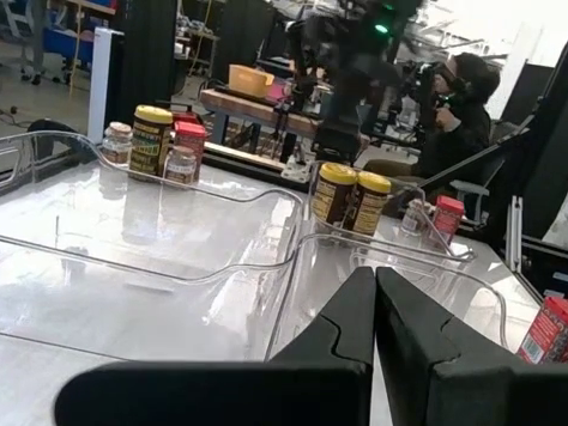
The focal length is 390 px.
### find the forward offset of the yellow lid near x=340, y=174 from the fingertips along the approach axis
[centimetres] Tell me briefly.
It's 42 cm.

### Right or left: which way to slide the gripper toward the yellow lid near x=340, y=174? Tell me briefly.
Left!

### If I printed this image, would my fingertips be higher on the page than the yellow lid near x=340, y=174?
No.

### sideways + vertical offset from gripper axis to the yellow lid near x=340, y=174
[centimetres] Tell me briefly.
It's 1 cm to the left and 7 cm down.

